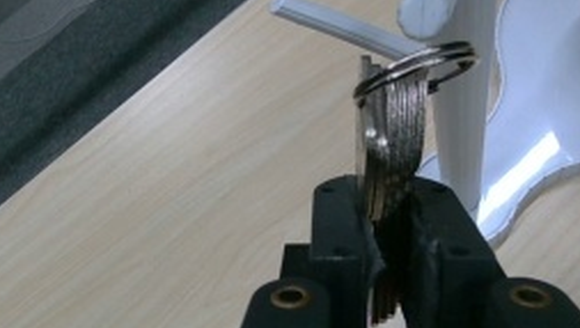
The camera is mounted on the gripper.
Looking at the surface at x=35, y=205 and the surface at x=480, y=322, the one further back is the surface at x=35, y=205.
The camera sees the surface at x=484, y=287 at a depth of 7 centimetres.
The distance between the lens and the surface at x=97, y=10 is 133 centimetres.
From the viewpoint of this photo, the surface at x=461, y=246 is 8 centimetres away.
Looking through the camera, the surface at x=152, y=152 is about 35 centimetres away.
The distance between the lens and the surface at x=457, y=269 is 8 centimetres.
